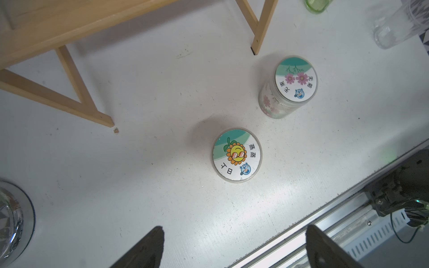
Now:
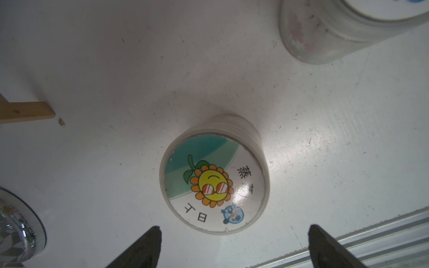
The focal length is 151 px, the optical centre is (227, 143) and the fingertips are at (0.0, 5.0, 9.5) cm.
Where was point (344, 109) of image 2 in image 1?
[289, 139]
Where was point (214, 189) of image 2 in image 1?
[237, 155]
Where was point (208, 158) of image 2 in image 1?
[236, 139]
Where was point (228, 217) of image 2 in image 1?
[243, 171]
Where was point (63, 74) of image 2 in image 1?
[133, 103]
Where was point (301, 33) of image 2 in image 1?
[269, 103]
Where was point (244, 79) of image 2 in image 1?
[242, 120]
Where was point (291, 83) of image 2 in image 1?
[264, 125]
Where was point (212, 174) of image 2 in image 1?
[237, 147]
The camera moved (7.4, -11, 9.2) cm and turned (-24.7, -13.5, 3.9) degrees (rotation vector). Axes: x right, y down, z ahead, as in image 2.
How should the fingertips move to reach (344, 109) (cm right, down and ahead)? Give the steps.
Same point in image 1: (289, 139)
Lens distortion: small
Corrected for the turn = (289, 139) rotated by (24.7, 13.5, -3.9) degrees = (346, 55)
Shift in y = 55 - 109 = -54 px
Pixels from centre = 55 - 143 = -88 px
Depth = (focal length * move down - pixels from centre * move ahead) / shift = (151 * (-11) - (-88) * 9.2) / (-54) = (-1661 - (-809.6)) / (-54) = -851.4 / (-54) = 15.8 cm
Right of the camera = (x - centre x) * depth / focal length = (344 - 227) * 15.8 / 151 = 12.2 cm
Down from the camera = (y - centre y) * depth / focal length = (109 - 143) * 15.8 / 151 = -3.6 cm
Offset = (right, down, depth) - fingertips = (12.2, -3.6, 15.8) - (0.0, 5.0, 9.5) = (12.2, -8.6, 6.3) cm
If I closed now, would that point be between the fingertips? no
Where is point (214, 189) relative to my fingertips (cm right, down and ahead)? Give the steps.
Same point in image 1: (237, 155)
Lens distortion: small
Corrected for the turn = (237, 155) rotated by (24.7, 13.5, -3.9) degrees = (275, 84)
Shift in y = 84 - 189 = -105 px
Pixels from centre = 84 - 143 = -59 px
Depth = (focal length * move down - pixels from centre * move ahead) / shift = (151 * (-11) - (-59) * 9.2) / (-105) = (-1661 - (-542.8)) / (-105) = -1118.2 / (-105) = 10.6 cm
Right of the camera ≈ -0.9 cm
Down from the camera ≈ 3.1 cm
Offset = (right, down, depth) - fingertips = (-0.9, 3.1, 10.6) - (0.0, 5.0, 9.5) = (-0.9, -1.9, 1.1) cm
If I closed now, would that point be between the fingertips? no
